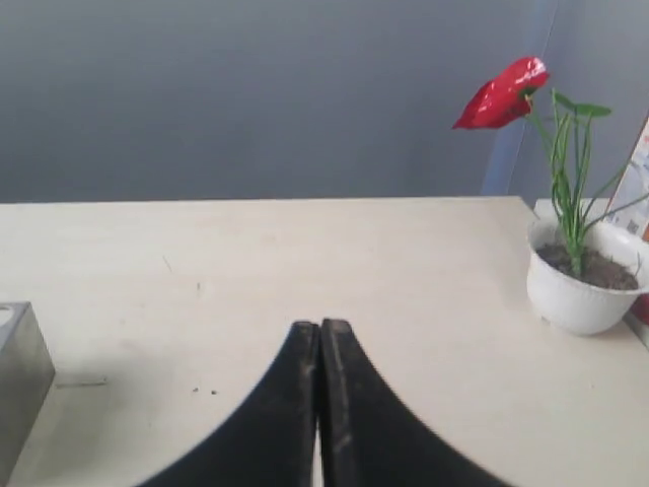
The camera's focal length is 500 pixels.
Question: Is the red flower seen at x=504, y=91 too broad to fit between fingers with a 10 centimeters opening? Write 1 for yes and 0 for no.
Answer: 0

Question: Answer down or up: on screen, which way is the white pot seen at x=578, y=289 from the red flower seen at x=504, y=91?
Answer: down

